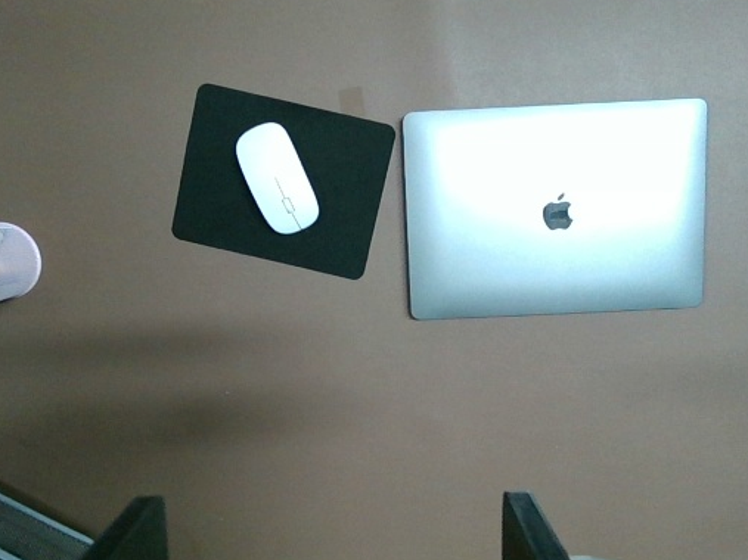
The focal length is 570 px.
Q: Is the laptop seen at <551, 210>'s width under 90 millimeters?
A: no
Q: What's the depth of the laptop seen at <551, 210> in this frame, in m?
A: Roughly 0.580 meters.
